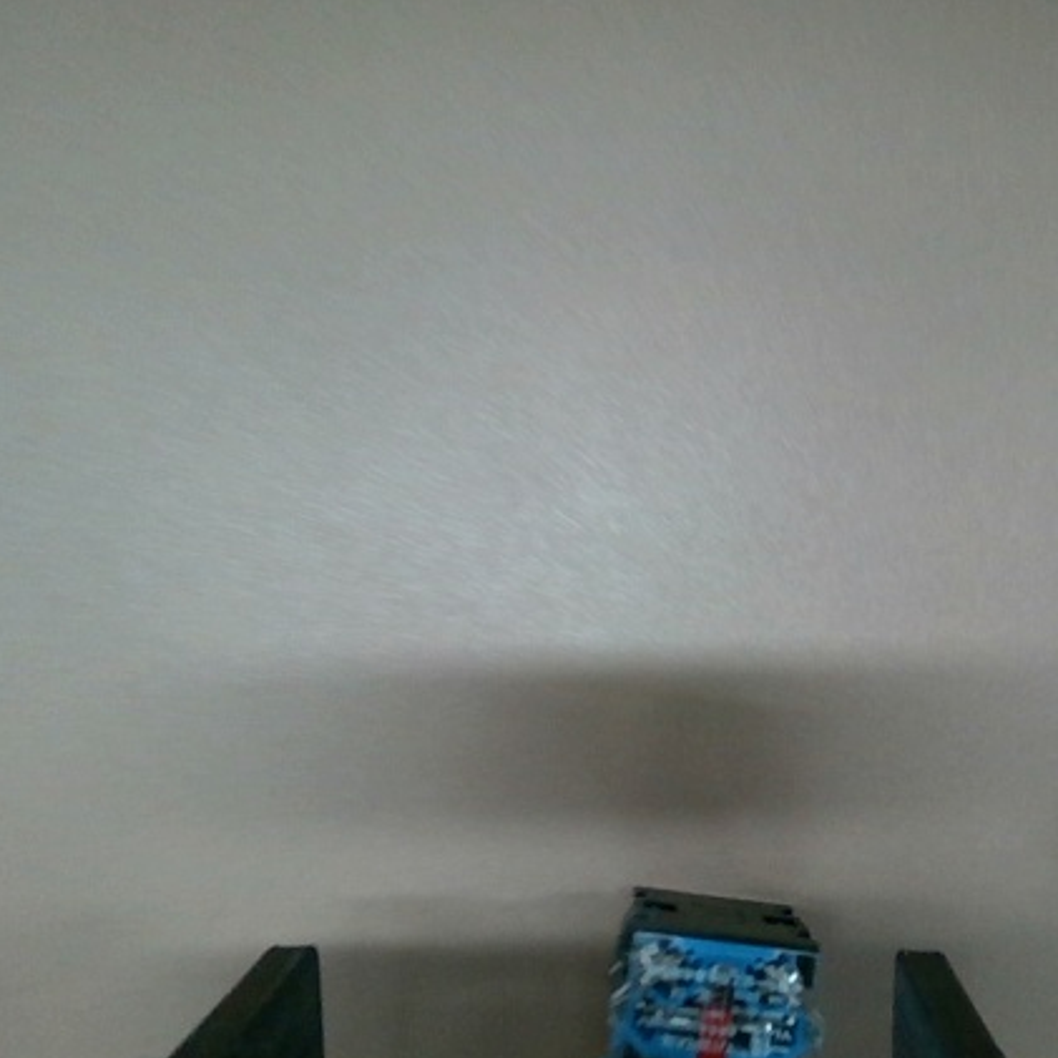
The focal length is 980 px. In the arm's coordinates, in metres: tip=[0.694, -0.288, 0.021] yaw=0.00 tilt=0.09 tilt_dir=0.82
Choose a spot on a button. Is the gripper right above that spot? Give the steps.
Button: pixel (714, 1021)
Spot straight below the gripper: (610, 948)
Gap right in the picture ≈ 0.018 m
Gap up in the picture ≈ -0.011 m
Picture right, in the arm's axes = (cos(yaw), sin(yaw)) = (cos(0.00), sin(0.00)) = (1.000, 0.000)
Picture up, in the arm's axes = (-sin(yaw), cos(yaw)) = (0.000, 1.000)
Move = gap right × picture right + gap up × picture up = 0.018 × (1.000, 0.000) + (-0.011) × (0.000, 1.000) = (0.018, -0.011) m
Goal = tip + move = (0.694, -0.288) + (0.018, -0.011) = (0.712, -0.299) m
Distance to move = √(0.018² + (-0.011)²) = 0.021 m
Lined up (within 0.02 m)? 0.021 ≥ 0.02, so no
